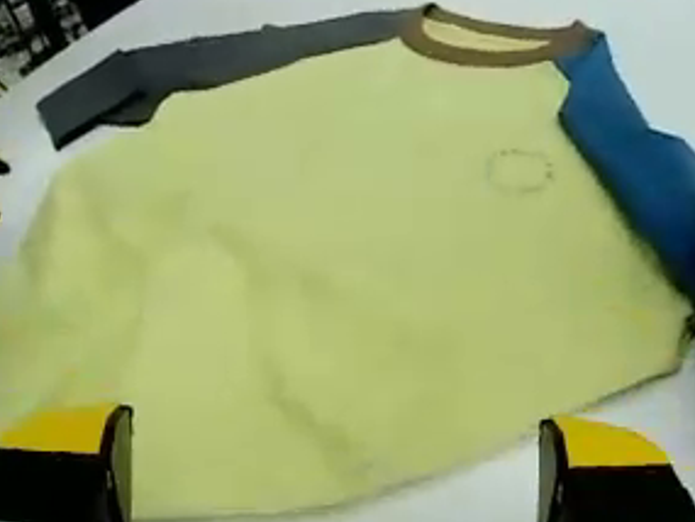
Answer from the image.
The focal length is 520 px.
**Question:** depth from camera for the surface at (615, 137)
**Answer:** That's 22 cm.

